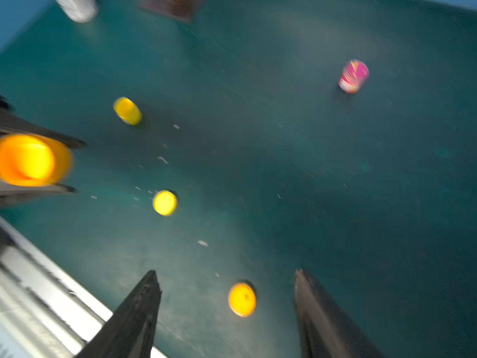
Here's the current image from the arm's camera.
please estimate depth for the yellow lid at [242, 296]
[A] 63 cm
[B] 42 cm
[C] 28 cm
[C] 28 cm
What two moves in the plane perpendicular to the gripper's axis would put the TCP in line with the yellow lid at [242, 296]?
[A] left: 2 cm / up: 18 cm
[B] right: 2 cm / down: 18 cm
[C] left: 2 cm / down: 18 cm
[D] right: 2 cm / up: 18 cm
[B] right: 2 cm / down: 18 cm
